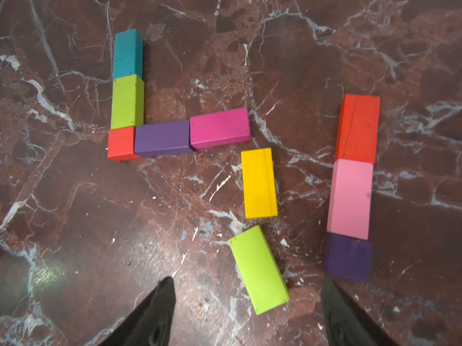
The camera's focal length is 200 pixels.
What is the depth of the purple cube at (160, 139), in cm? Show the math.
Real span ≈ 6.0 cm
Edges: (134, 142), (189, 136)
Span in the image = √((189 - 134)² + (142 - 136)²) = 55 px
Distance = focal length · real span / span in the image = 200 · 6.0 / 55 = 21.8 cm
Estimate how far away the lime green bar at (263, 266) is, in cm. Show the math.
Real span ≈ 3.0 cm
Edges: (242, 276), (275, 262)
Span in the image = √((275 - 242)² + (276 - 262)²) = 36 px
Distance = focal length · real span / span in the image = 200 · 3.0 / 36 = 16.7 cm
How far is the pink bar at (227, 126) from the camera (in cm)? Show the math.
Real span ≈ 6.0 cm
Edges: (190, 133), (249, 123)
Span in the image = √((249 - 190)² + (133 - 123)²) = 60 px
Distance = focal length · real span / span in the image = 200 · 6.0 / 60 = 20.0 cm
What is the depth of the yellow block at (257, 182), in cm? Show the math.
Real span ≈ 2.9 cm
Edges: (243, 184), (274, 181)
Span in the image = √((274 - 243)² + (184 - 181)²) = 31 px
Distance = focal length · real span / span in the image = 200 · 2.9 / 31 = 18.7 cm
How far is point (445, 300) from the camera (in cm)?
15.3
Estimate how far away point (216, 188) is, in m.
0.199
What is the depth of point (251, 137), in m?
0.203
